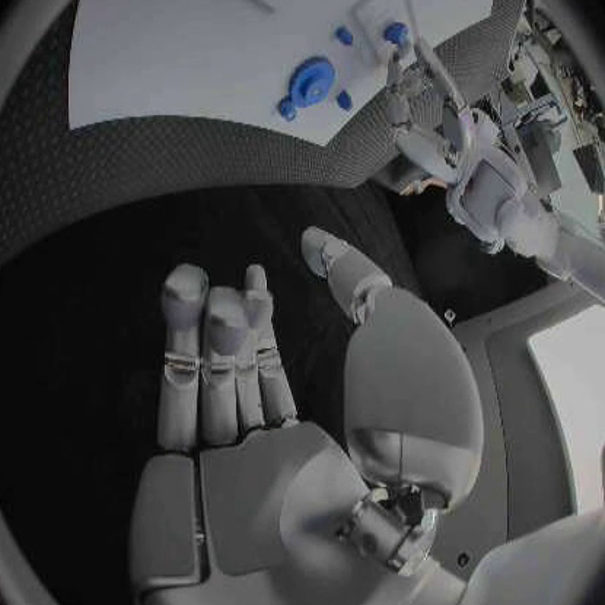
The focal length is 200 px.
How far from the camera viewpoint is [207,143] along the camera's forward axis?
0.198m

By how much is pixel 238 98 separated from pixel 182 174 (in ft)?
0.356

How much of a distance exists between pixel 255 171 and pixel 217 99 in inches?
6.51

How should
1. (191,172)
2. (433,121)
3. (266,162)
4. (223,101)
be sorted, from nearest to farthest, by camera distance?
(223,101) → (191,172) → (266,162) → (433,121)

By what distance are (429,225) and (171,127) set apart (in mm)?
3123

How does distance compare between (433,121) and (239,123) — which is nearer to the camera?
(239,123)

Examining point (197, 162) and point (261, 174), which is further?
point (261, 174)

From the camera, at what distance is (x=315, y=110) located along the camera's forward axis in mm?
243

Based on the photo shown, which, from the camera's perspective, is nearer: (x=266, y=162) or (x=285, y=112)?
(x=285, y=112)

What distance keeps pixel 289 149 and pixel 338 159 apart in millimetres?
195

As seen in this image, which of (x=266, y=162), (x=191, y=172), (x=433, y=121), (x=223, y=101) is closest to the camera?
(x=223, y=101)

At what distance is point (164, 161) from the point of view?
0.574 feet

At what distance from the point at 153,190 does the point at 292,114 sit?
193mm

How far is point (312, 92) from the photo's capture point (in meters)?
0.183

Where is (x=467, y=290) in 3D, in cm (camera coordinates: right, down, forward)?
(251.7, -16.4, 241.2)

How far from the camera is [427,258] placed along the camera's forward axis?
261.6 cm

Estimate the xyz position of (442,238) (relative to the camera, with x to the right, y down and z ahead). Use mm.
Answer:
(2022, -757, 2398)

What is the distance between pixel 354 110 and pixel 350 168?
0.881ft

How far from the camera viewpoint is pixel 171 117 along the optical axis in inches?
5.39

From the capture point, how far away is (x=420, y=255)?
8.747 ft

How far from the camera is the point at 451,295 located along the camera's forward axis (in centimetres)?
257.8

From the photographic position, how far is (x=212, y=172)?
9.87 inches

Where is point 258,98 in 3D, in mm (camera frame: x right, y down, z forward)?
(-49, -189, 179)
